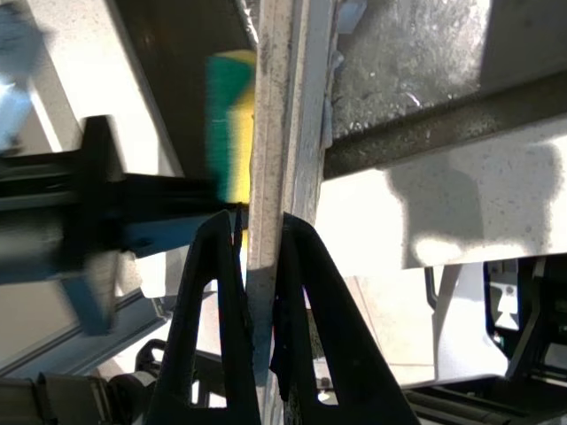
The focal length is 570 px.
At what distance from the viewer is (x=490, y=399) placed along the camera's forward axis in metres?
0.762

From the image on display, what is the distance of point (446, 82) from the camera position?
27.31 inches

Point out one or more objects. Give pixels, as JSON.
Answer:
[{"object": "board", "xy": [270, 106]}]

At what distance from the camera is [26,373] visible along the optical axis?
735 mm

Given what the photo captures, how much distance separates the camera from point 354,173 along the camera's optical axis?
57.3cm

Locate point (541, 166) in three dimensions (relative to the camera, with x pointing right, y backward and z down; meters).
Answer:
(0.195, -0.473, -0.034)

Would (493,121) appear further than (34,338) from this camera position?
No

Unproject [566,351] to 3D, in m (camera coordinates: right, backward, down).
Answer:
(0.534, -1.155, 0.268)

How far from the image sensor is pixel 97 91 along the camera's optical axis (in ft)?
2.431

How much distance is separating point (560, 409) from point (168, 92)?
0.652 m

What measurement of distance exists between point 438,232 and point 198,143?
357 millimetres

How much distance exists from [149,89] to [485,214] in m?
0.438

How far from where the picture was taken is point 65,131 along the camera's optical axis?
0.795 meters

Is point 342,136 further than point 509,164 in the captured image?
Yes

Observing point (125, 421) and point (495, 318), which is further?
point (495, 318)

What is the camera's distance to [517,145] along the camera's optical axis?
479 millimetres

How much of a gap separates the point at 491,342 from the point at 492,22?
32.56 inches

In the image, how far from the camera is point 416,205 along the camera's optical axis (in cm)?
54.3
